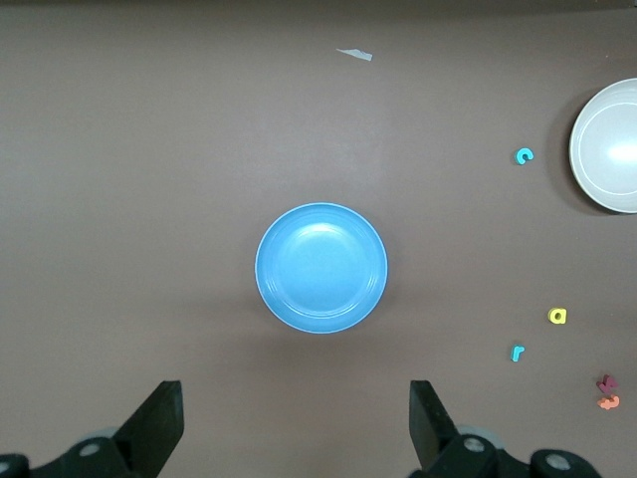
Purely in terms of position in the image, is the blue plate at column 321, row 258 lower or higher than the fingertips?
Higher.

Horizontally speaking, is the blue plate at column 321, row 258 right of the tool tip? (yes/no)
Yes.

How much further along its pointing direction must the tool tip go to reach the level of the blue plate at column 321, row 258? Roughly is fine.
Roughly 0.43m.

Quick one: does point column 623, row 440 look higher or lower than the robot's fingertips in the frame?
Lower.

